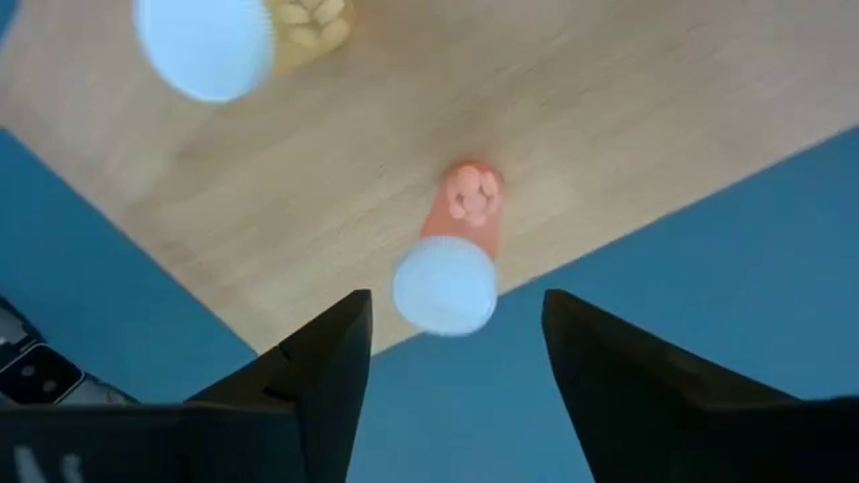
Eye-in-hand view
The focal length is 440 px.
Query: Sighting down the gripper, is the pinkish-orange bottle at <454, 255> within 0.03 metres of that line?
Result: yes
